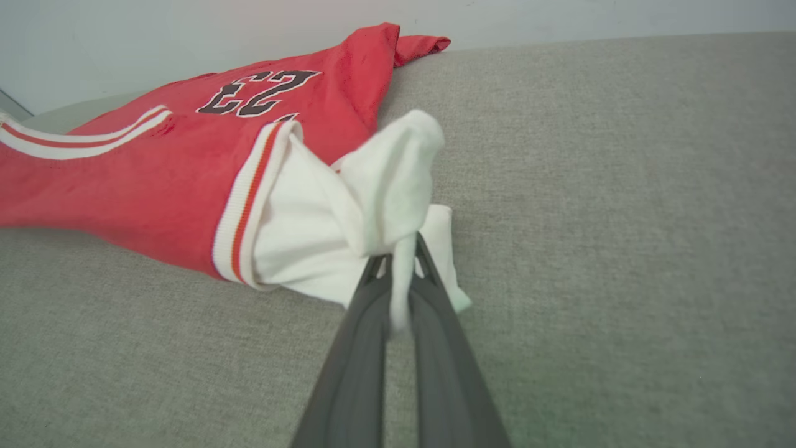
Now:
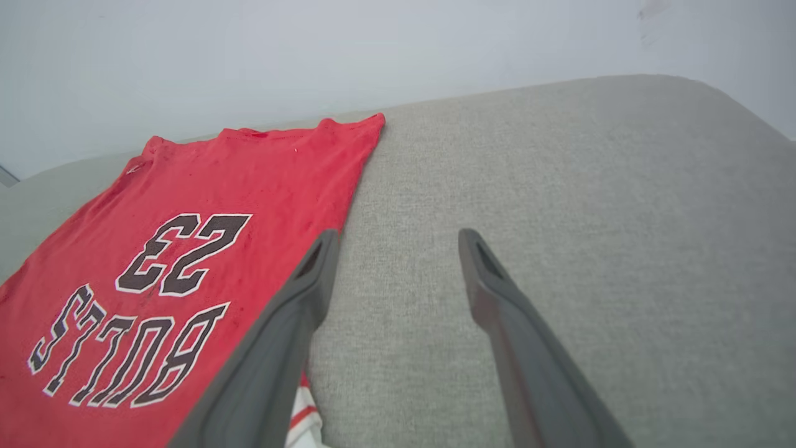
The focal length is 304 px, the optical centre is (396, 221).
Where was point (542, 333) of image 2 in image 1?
on the gripper
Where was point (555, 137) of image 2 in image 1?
[721, 130]
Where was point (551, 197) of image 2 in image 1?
[732, 254]
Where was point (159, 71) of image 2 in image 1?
out of view
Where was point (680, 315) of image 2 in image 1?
out of view
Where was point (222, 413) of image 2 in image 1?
on the gripper
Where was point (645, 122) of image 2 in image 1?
out of view
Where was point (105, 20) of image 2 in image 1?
out of view
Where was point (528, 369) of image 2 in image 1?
on the gripper
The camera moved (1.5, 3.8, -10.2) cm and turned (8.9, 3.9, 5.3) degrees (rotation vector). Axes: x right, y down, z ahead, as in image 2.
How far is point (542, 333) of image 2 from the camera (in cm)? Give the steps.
Match in image 1: it moves with the camera, so can't triangulate
Depth by eye ≈ 6.8 cm
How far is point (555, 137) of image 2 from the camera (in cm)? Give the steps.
Match in image 1: (721, 130)
Lens distortion: too large to triangulate
Depth by eye ≈ 27.3 cm
